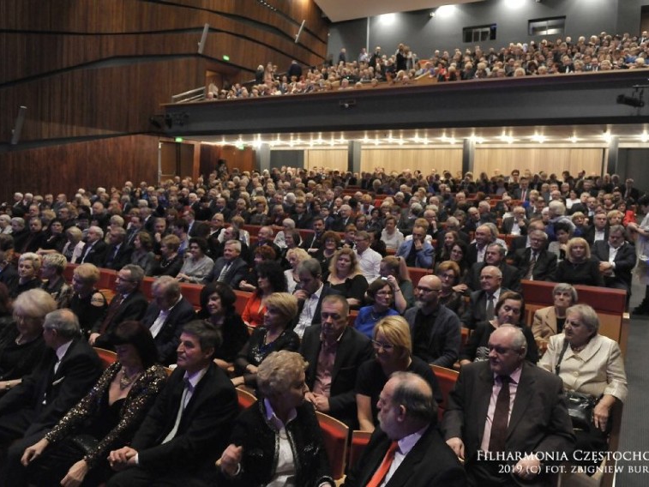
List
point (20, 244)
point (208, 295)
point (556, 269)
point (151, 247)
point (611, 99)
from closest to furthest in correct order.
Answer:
point (208, 295)
point (556, 269)
point (151, 247)
point (20, 244)
point (611, 99)

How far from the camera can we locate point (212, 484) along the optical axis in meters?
2.13

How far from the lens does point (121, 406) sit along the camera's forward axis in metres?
2.42

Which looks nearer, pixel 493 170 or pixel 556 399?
pixel 556 399

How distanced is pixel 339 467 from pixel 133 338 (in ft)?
3.44

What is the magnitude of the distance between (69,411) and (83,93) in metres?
11.6

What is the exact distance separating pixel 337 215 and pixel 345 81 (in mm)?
5229

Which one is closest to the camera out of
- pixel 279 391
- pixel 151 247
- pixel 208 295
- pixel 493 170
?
pixel 279 391

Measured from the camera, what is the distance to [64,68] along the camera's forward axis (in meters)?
12.0

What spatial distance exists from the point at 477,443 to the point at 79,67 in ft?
42.1

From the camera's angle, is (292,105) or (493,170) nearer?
(292,105)

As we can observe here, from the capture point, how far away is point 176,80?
46.1 feet

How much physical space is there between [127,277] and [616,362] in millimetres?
2868

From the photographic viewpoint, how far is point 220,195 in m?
8.27

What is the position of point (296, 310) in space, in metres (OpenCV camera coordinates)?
(-0.15, 0.36, 2.88)

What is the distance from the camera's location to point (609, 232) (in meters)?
4.77

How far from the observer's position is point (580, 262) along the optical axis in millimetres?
4167

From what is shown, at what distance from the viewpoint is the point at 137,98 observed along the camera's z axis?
526 inches

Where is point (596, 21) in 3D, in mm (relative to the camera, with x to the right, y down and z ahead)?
(7906, -6446, 15576)

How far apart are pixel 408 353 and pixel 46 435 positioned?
1.60 m

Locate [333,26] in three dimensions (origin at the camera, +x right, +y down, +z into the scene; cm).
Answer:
(33, -819, 2037)

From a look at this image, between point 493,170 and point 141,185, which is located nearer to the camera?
point 141,185

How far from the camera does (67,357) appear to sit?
8.55 ft
